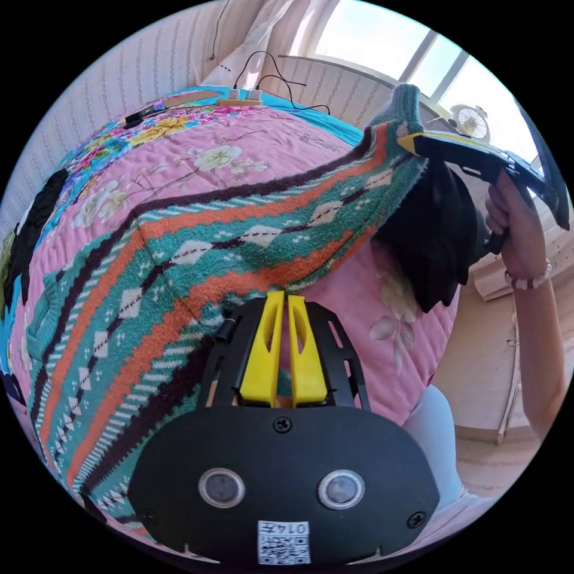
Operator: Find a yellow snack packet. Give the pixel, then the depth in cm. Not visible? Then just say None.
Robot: None
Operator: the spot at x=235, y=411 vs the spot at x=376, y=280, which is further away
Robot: spot at x=376, y=280
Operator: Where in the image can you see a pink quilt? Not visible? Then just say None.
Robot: x=233, y=162
